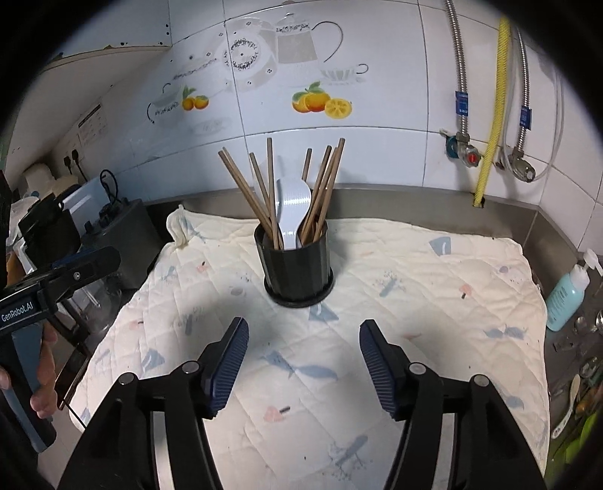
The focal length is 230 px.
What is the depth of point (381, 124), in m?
0.32
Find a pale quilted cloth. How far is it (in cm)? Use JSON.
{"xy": [459, 300], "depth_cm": 30.5}
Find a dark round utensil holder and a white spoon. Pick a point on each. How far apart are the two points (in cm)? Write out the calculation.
Dark round utensil holder: pixel (298, 278), depth ≈ 31.0 cm
White spoon: pixel (294, 196), depth ≈ 33.5 cm
Offset across the image ≈ 11.9 cm
Depth offset = 33.5 - 31.0 = 2.5 cm
Straight-line distance = √(offset across the image² + depth offset²) = √(11.9² + 2.5²) = 12.2 cm
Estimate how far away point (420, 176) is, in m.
0.37
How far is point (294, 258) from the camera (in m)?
0.29
